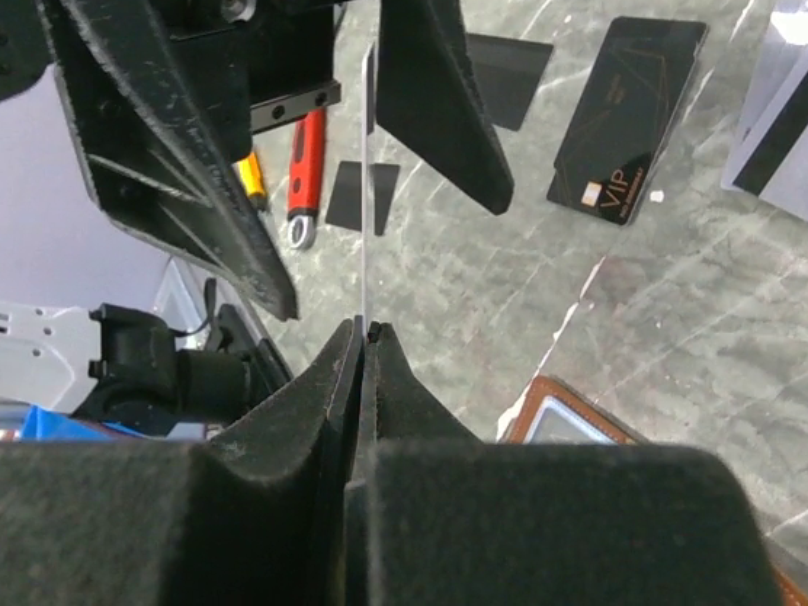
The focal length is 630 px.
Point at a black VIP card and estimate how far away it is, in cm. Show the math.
Pixel: (650, 47)
Endpoints: (585, 213), (661, 21)
Apparent size = sqrt((661 - 585)^2 + (213 - 21)^2) = 206 px
True size ≈ 10.1 cm
Distance from the camera = focal length * true size / apparent size = 630 * 10.1 / 206 = 30.9 cm
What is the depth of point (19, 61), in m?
0.252
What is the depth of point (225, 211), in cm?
16.7
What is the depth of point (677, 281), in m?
0.280
